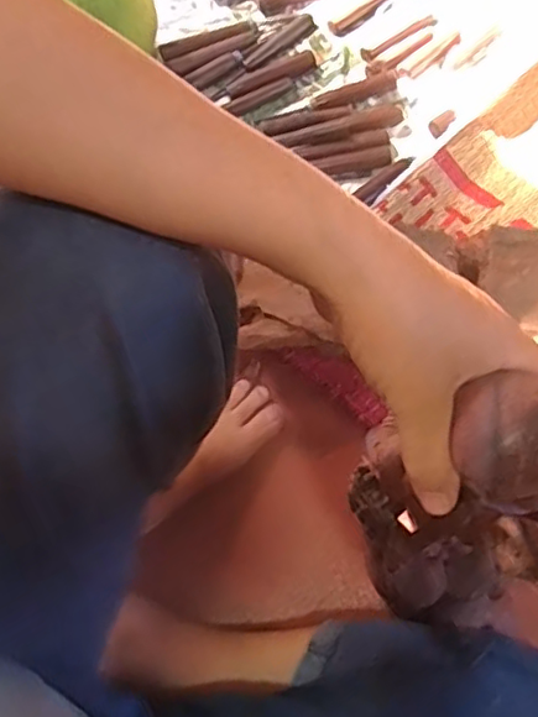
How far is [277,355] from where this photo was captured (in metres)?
0.691

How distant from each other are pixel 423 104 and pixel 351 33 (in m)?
0.126

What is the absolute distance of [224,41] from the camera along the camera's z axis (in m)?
0.816

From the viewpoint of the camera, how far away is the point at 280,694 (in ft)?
1.714

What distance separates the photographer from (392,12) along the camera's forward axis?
2.674 feet

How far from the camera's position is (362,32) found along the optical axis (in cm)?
80.7

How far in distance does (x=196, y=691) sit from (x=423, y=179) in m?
0.521

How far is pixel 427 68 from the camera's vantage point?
0.791 metres

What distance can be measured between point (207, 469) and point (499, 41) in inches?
23.39

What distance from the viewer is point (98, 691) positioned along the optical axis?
0.424m

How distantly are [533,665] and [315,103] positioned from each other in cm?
59.6

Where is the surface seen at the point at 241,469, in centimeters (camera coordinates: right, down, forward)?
(-2.2, 10.0, 68.3)

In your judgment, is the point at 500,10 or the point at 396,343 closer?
the point at 396,343

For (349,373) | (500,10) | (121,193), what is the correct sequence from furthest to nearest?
(500,10), (349,373), (121,193)

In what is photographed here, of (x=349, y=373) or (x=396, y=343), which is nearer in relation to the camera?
(x=396, y=343)

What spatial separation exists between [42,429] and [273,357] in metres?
0.412

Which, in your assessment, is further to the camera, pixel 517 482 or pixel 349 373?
pixel 349 373

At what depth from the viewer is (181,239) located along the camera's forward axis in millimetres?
264

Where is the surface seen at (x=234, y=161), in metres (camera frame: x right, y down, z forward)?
(-0.011, -0.069, 0.245)

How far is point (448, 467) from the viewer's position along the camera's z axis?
0.278 m

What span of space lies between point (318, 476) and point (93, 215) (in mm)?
448

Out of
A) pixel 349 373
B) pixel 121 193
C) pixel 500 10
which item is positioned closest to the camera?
pixel 121 193

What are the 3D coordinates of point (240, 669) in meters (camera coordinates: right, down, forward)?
(-0.018, 0.226, 0.551)
